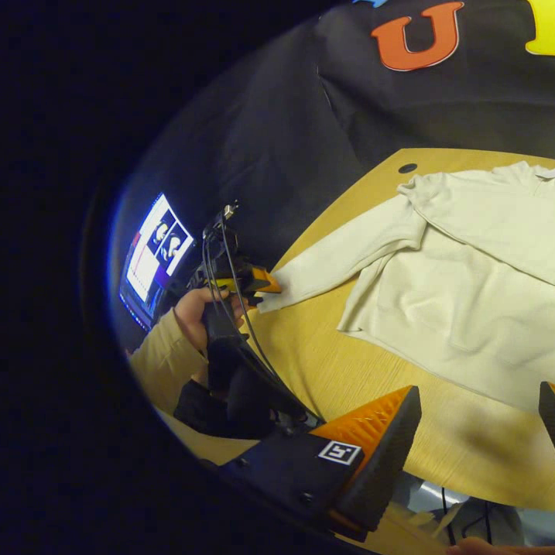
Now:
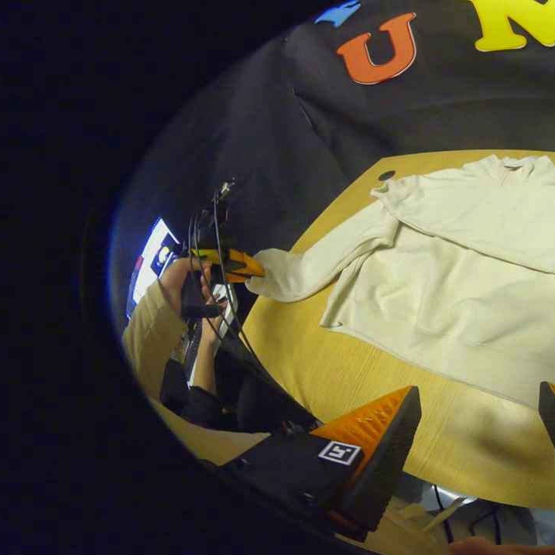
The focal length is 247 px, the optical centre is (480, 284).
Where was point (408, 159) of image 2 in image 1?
[430, 153]
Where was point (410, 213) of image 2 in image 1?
[439, 215]
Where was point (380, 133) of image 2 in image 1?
[403, 122]
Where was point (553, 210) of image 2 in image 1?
out of view
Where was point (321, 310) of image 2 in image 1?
[337, 311]
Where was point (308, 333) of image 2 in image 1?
[320, 334]
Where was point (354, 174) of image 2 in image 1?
[370, 163]
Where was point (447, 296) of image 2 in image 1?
[482, 312]
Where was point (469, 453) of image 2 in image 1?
[497, 466]
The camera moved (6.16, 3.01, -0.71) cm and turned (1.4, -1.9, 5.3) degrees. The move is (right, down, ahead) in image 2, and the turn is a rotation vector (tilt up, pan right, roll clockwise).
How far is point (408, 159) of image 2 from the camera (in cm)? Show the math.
In image 1: (430, 153)
Lens distortion: too large to triangulate
Depth ~ 67.5 cm
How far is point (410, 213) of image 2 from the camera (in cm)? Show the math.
In image 1: (439, 215)
Lens distortion: too large to triangulate
Depth ~ 45.1 cm
